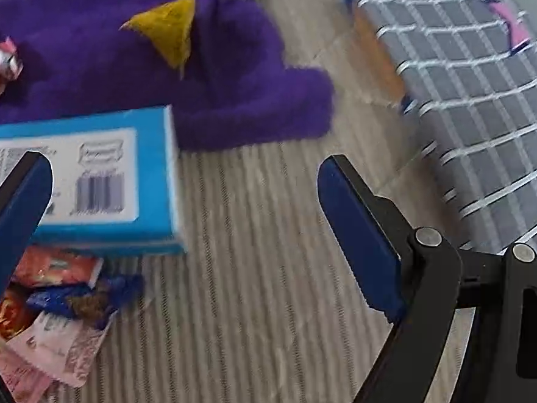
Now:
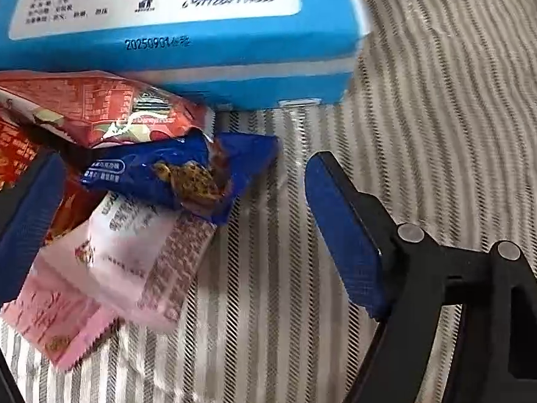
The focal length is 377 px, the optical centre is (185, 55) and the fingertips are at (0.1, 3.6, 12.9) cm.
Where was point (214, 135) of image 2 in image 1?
[101, 277]
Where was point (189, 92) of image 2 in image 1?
[85, 251]
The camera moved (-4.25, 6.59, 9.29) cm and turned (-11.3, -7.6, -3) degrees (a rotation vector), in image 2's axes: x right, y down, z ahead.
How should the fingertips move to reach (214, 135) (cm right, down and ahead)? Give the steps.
Match in image 1: (101, 277)
Lens distortion: too large to triangulate
Depth ≈ 14.3 cm
Right of the camera = (x − centre x) × depth ÷ focal length = (214 − 185) × 14.3 ÷ 377 = 1.1 cm
Down from the camera = (y − centre y) × depth ÷ focal length = (135 − 55) × 14.3 ÷ 377 = 3.0 cm
Offset = (right, down, depth) − fingertips = (1.1, 3.0, 14.3) − (0.1, 3.6, 12.9) = (1.0, -0.6, 1.4) cm
Is that point where the fingertips would close? maybe
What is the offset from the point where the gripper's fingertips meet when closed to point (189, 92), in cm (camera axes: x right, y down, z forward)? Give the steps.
Match in image 1: (85, 251)
Lens distortion: too large to triangulate
Depth ≈ 15.4 cm
Right of the camera = (x − centre x) × depth ÷ focal length = (189 − 185) × 15.4 ÷ 377 = 0.2 cm
Down from the camera = (y − centre y) × depth ÷ focal length = (92 − 55) × 15.4 ÷ 377 = 1.5 cm
Offset = (right, down, depth) − fingertips = (0.2, 1.5, 15.4) − (0.1, 3.6, 12.9) = (0.1, -2.1, 2.5) cm
Is that point where the fingertips would close? no
